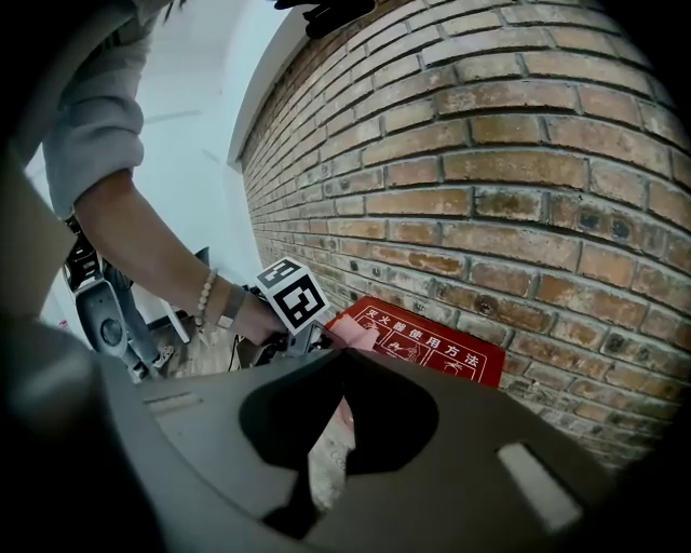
Relative to the camera, is the box @ (x=436, y=348) nearer than the point at (x=363, y=233)? -> Yes.
Which is nearer to us in this shot, the point at (x=358, y=178) or the point at (x=485, y=368)? -> point at (x=485, y=368)
Could you check which is nearer to the camera, the point at (x=466, y=224) or the point at (x=423, y=346)? -> point at (x=466, y=224)
How far is the cloth @ (x=352, y=333) to the box @ (x=436, y=348), in inches? Just the number. -> 6.5
